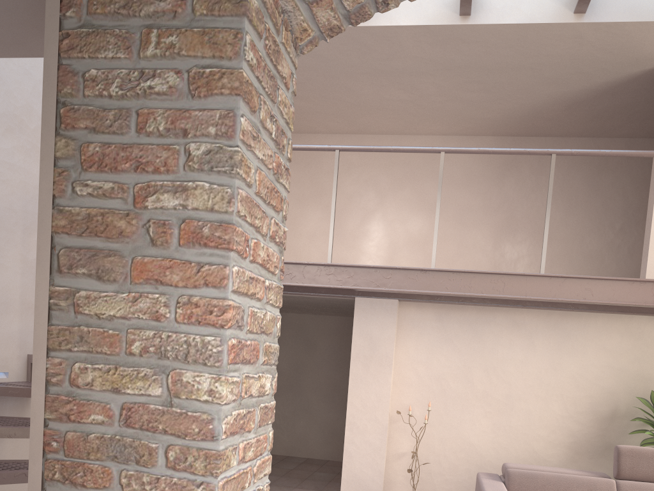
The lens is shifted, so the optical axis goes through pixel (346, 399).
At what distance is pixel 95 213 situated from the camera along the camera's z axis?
1245 millimetres

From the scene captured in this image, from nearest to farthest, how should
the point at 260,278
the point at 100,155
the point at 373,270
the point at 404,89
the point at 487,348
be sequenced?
1. the point at 100,155
2. the point at 260,278
3. the point at 373,270
4. the point at 487,348
5. the point at 404,89

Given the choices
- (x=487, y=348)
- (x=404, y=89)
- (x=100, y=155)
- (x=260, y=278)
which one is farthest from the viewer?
(x=404, y=89)

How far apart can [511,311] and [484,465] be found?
1463mm

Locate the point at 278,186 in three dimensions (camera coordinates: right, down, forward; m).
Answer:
(-0.18, -0.55, 1.49)

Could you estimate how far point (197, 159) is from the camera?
1.20m

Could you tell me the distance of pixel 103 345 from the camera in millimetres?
1259

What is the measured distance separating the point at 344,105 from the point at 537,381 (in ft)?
12.4

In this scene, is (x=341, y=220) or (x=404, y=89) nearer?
(x=404, y=89)

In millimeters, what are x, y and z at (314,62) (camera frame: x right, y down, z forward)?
(-309, -3251, 5584)

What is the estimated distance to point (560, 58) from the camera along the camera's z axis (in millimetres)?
5175

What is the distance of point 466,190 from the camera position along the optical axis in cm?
710

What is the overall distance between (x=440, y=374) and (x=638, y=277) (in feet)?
10.3

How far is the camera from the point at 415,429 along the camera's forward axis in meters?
5.56

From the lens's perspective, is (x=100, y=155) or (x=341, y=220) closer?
(x=100, y=155)

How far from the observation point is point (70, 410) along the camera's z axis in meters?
1.28

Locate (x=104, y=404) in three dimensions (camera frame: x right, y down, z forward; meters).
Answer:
(-0.53, 0.01, 1.27)

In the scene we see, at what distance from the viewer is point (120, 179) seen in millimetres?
1240

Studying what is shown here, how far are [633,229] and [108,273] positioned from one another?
7011 millimetres

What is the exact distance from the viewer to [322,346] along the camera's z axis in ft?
26.6

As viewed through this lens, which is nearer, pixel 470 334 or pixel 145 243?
pixel 145 243

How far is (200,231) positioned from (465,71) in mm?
5344

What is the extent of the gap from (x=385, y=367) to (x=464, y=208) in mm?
2899
